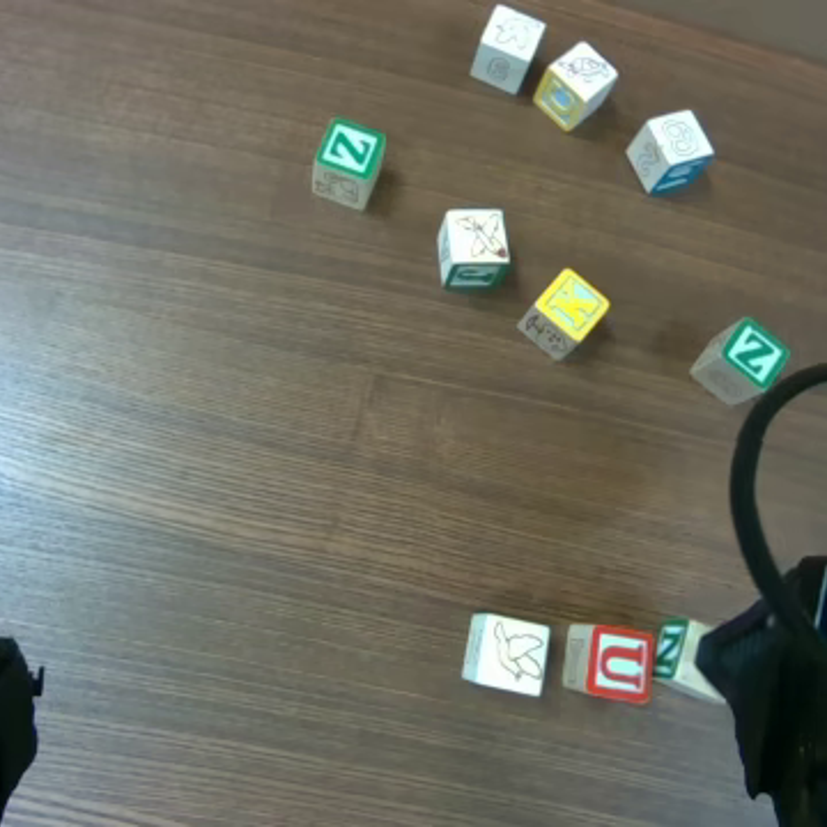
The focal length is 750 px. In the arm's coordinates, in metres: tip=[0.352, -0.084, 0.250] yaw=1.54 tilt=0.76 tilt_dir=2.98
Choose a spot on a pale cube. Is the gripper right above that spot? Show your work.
Pale cube: pixel (504, 662)
Going straight down, the gripper lands at: (318, 654)
Gap right in the image ≈ 0.081 m
Gap up in the image ≈ -0.003 m
Image right, in the arm's axes = (cos(yaw), sin(yaw)) = (cos(1.54), sin(1.54)) = (0.031, 1.000)
Image up, in the arm's axes = (-sin(yaw), cos(yaw)) = (-1.000, 0.031)
Move = gap right × image right + gap up × image up = 0.081 × (0.031, 1.000) + (-0.003) × (-1.000, 0.031) = (0.006, 0.081) m
Target = tip + move = (0.352, -0.084) + (0.006, 0.081) = (0.358, -0.003) m
Distance to move = √(0.006² + 0.081²) = 0.081 m
Lined up (within 0.02 m)? 0.081 ≥ 0.02, so no
